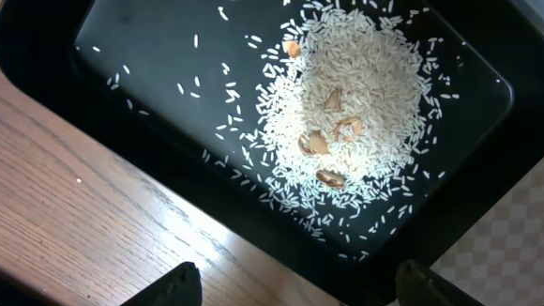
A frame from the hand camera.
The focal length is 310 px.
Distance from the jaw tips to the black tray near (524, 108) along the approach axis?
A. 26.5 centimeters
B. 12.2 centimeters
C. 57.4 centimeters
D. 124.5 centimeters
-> B
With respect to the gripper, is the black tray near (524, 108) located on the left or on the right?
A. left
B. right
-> B
